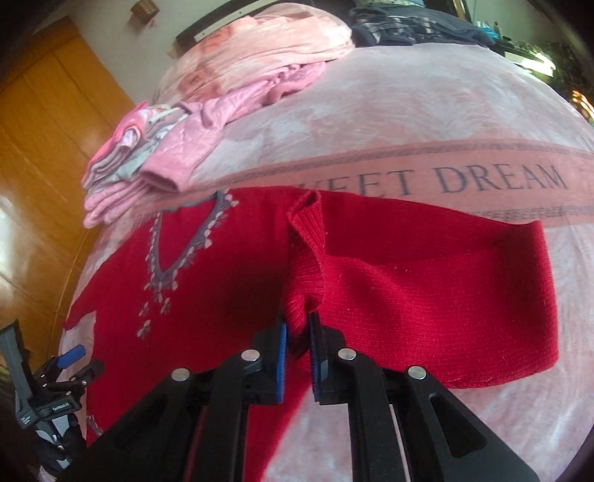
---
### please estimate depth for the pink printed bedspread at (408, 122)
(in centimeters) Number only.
26.4

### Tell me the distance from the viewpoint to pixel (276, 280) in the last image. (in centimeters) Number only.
20.6

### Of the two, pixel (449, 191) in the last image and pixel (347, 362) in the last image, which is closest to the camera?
pixel (347, 362) in the last image

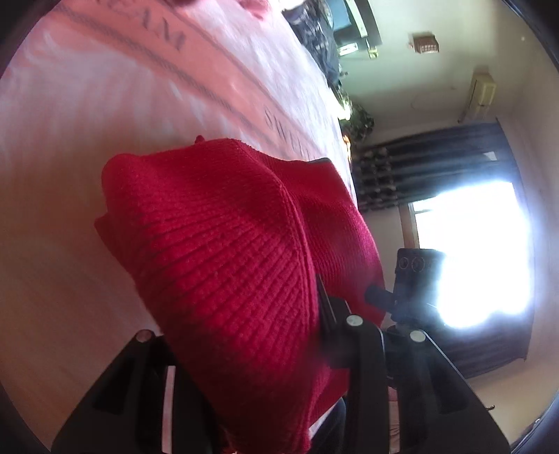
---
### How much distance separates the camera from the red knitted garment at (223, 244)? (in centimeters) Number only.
8.0

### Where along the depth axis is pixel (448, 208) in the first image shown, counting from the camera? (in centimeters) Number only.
16.9

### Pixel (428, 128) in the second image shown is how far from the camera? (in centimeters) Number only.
226.5

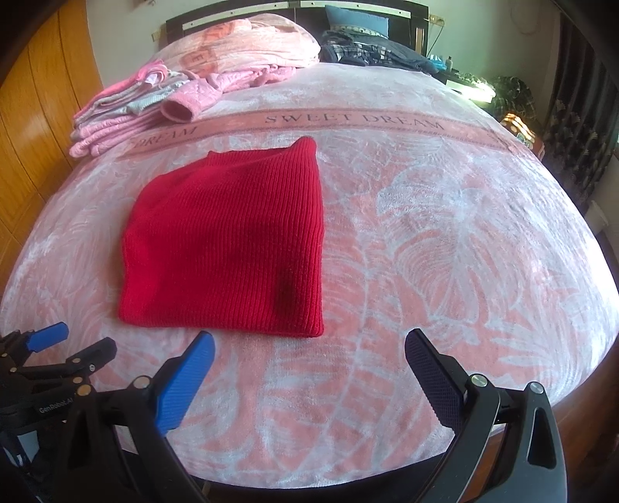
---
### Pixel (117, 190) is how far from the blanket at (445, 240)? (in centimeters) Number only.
57.6

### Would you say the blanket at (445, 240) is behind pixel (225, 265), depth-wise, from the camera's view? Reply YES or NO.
YES.

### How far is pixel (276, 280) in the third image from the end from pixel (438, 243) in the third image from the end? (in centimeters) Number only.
14.6

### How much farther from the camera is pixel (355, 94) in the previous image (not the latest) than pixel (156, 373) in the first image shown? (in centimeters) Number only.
171.7

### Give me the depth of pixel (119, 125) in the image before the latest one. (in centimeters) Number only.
10.2

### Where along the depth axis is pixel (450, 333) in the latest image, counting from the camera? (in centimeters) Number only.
18.6

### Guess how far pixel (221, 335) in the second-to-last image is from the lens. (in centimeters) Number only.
6.1

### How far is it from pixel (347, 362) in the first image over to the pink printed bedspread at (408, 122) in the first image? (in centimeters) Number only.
33.2

